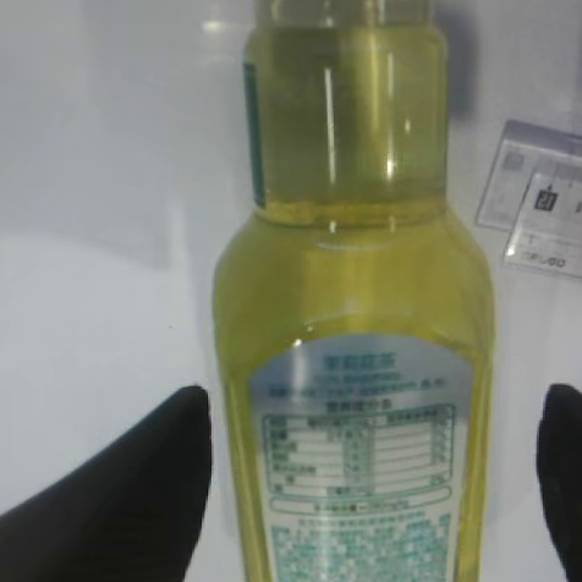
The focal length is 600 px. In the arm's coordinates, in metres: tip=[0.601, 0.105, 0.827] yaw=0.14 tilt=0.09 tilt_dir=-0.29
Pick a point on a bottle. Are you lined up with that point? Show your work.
Bottle: pixel (352, 300)
Spot straight below the gripper: (376, 427)
Error right in the image ~ -0.004 m
Error up in the image ~ 0.028 m
Image right, in the arm's axes = (cos(yaw), sin(yaw)) = (cos(0.14), sin(0.14)) = (0.990, 0.140)
Image up, in the arm's axes = (-sin(yaw), cos(yaw)) = (-0.140, 0.990)
Move = error right * image right + error up * image up = -0.004 * (0.990, 0.140) + 0.028 * (-0.140, 0.990) = (-0.008, 0.027) m
Target = tip + move = (0.601, 0.105) + (-0.008, 0.027) = (0.593, 0.132) m
Distance to move = sqrt((-0.008)**2 + 0.027**2) = 0.028 m
Lined up (within 0.02 m)? 0.028 >= 0.02, so no
